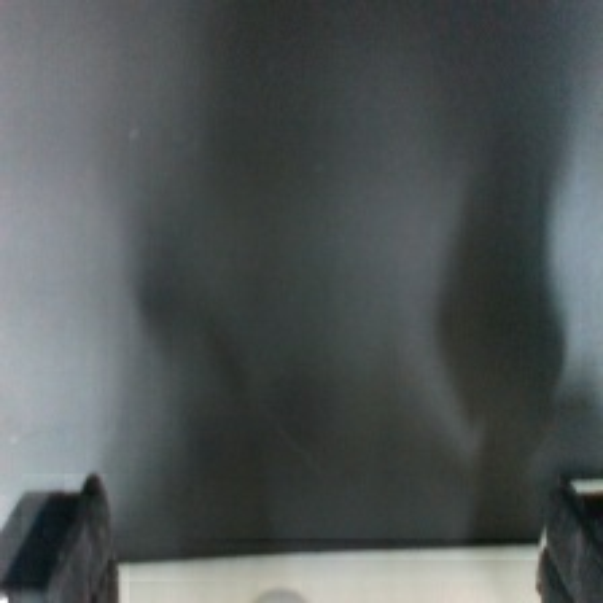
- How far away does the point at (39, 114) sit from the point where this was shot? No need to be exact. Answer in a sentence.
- The camera is 70 mm from the point at (39, 114).
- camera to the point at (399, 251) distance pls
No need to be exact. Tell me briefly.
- Looks like 79 mm.
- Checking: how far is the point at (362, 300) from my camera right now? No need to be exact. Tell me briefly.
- Approximately 83 mm.
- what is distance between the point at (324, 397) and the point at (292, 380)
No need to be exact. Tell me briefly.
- Looks like 8 mm.
